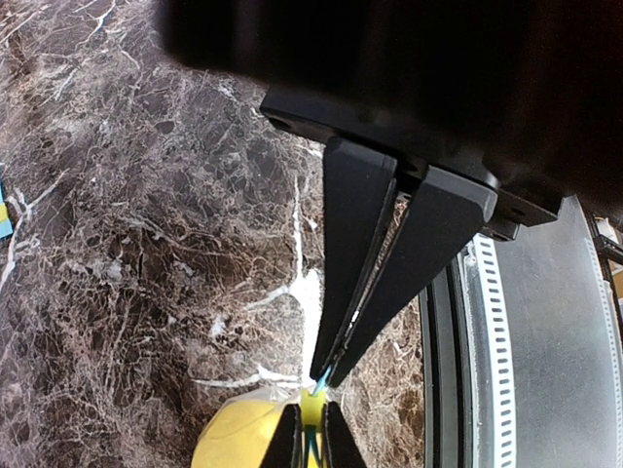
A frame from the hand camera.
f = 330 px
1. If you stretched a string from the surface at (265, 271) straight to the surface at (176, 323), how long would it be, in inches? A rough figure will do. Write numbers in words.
Three inches.
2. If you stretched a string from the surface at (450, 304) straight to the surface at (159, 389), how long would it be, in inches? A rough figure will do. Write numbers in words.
Ten inches.
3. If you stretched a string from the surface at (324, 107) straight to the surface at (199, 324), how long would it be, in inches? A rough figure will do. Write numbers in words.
Seven inches.
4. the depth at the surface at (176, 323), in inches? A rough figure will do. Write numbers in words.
Eight inches.
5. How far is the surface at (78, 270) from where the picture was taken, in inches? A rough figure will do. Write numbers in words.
Eight inches.
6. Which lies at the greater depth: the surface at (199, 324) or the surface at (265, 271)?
The surface at (265, 271).
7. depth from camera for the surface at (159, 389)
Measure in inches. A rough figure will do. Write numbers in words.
Seven inches.
